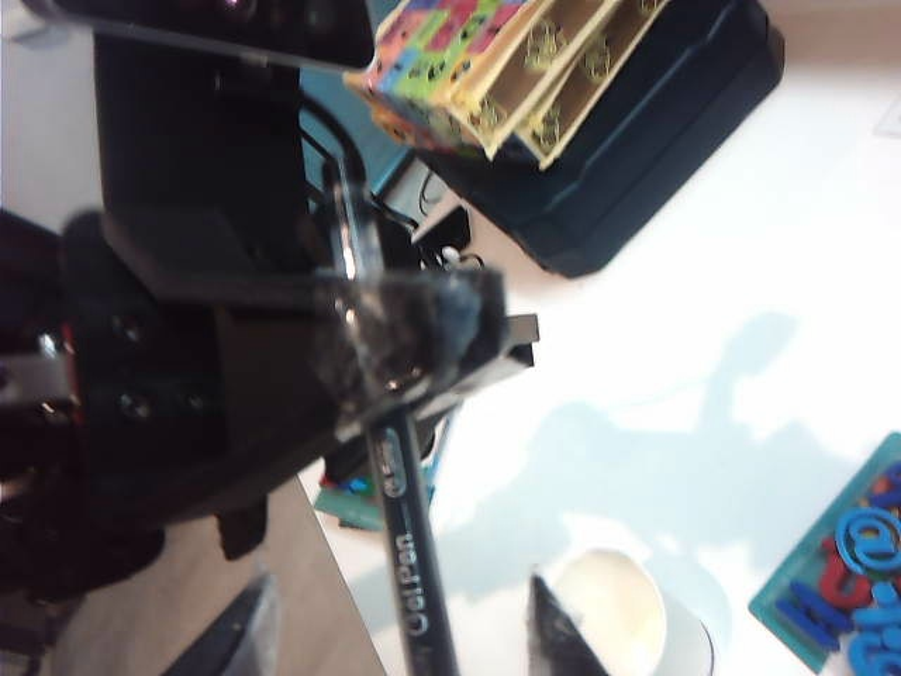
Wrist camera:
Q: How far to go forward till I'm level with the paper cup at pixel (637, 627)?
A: 155 millimetres
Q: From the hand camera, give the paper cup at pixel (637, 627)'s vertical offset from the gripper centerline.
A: 235 millimetres down
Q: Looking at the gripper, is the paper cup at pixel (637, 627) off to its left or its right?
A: right
